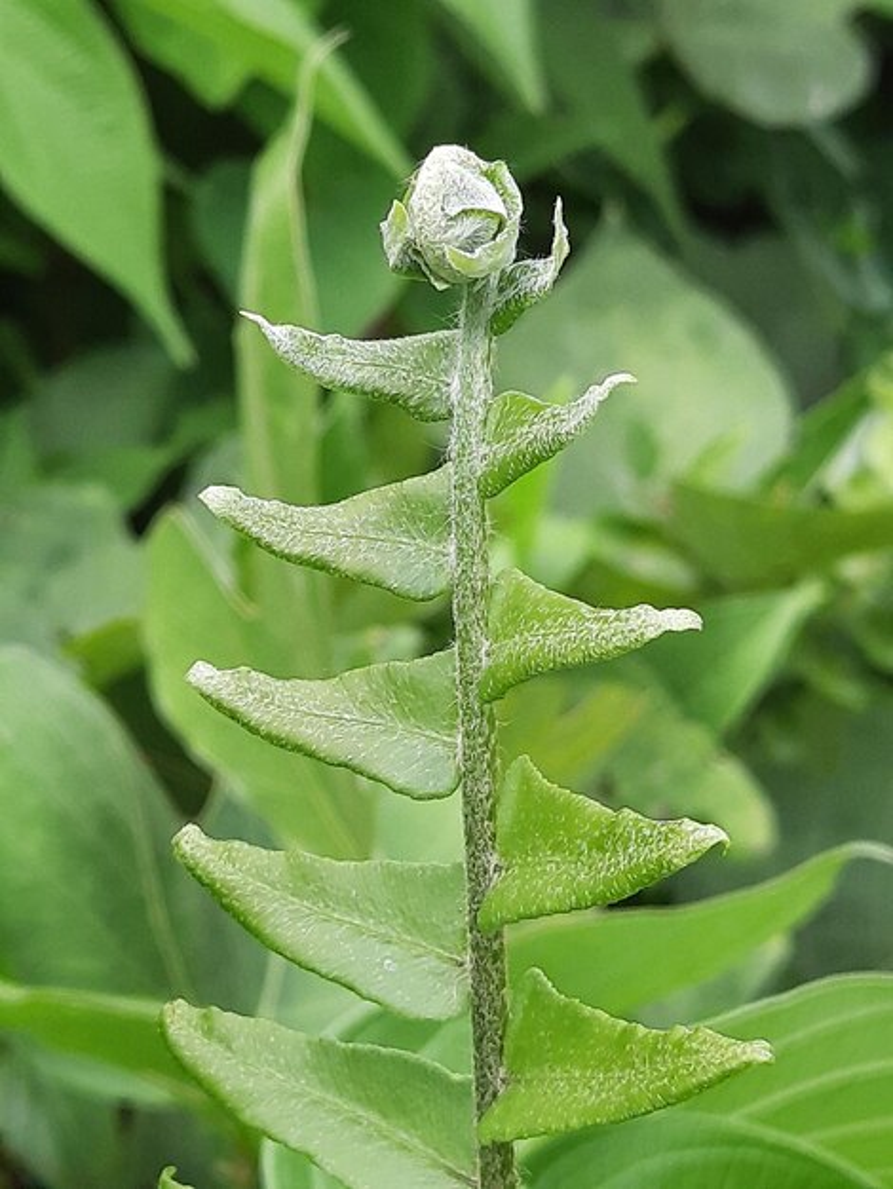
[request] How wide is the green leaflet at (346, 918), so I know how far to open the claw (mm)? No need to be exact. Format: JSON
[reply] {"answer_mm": 10}
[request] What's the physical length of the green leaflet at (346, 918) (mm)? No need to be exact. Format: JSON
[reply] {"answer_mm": 25}
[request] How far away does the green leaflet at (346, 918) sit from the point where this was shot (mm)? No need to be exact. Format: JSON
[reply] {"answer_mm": 204}
